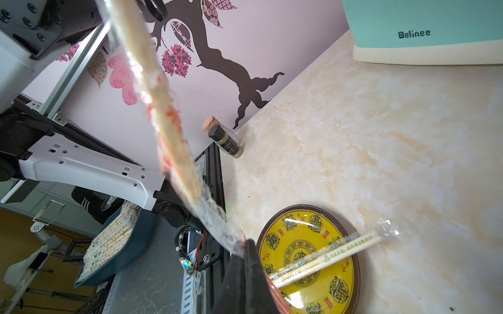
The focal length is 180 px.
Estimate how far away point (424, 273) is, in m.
0.18
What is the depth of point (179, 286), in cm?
38.2
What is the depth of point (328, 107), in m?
0.39
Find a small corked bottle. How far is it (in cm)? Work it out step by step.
Location: (217, 133)
Endpoints: (211, 127), (240, 156)
Size in the image = sqrt((240 - 211)^2 + (156 - 127)^2) = 41 px
Real size: about 11.2 cm
Depth = focal length * real size / size in the image = 180 * 11.2 / 41 = 49.2 cm
